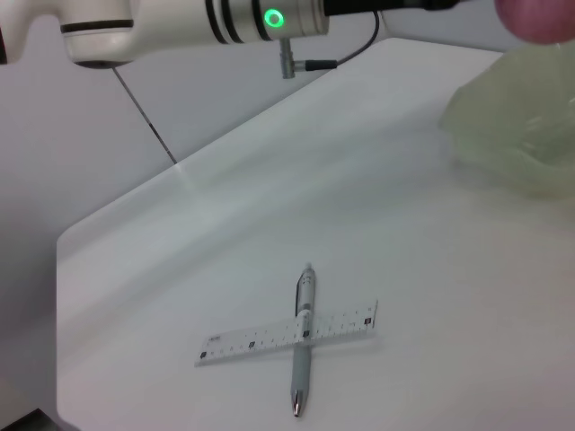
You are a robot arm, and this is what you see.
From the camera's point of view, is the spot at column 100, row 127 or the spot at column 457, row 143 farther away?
the spot at column 100, row 127

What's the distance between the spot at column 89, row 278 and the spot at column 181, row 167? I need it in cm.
23.4 centimeters

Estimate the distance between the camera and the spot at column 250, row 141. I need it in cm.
78.0 centimeters

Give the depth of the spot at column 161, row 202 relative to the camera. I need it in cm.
73.7 centimeters

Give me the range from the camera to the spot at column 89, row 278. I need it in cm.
64.4 centimeters

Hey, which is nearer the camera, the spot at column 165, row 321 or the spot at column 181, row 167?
the spot at column 165, row 321

